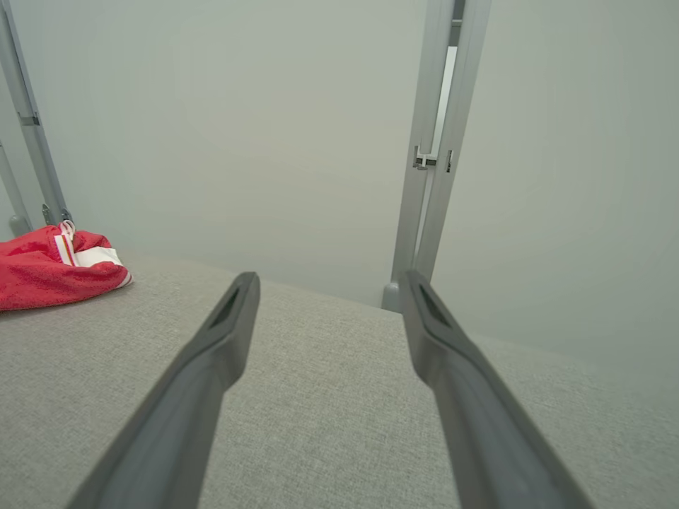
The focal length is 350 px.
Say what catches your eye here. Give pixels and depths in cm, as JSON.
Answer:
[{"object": "upright metal post", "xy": [453, 133], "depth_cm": 55.0}, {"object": "pale wall", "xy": [259, 106], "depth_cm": 63.5}, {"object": "garment", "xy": [4, 276], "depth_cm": 32.6}]

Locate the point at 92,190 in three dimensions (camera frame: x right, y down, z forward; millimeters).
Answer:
(-669, -174, 894)

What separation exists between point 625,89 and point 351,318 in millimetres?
458

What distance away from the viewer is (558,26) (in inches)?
17.84

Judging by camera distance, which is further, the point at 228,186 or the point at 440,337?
the point at 228,186

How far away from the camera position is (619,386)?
32.3cm

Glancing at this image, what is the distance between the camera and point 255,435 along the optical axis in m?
0.24

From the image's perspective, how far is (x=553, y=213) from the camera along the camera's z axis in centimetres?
54.7

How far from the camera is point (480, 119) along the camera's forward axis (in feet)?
1.73

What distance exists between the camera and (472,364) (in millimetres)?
77

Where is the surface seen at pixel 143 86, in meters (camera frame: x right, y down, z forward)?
(-0.412, -0.355, 0.702)

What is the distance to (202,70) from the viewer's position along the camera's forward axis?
64.3 cm

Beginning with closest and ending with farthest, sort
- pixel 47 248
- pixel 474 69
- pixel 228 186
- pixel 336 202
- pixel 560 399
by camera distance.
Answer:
pixel 560 399
pixel 47 248
pixel 474 69
pixel 336 202
pixel 228 186

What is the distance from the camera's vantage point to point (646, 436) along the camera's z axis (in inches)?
10.66

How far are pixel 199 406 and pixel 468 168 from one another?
57.1 cm

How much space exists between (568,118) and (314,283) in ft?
1.71

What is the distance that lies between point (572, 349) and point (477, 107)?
0.44 m

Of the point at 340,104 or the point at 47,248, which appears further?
the point at 340,104
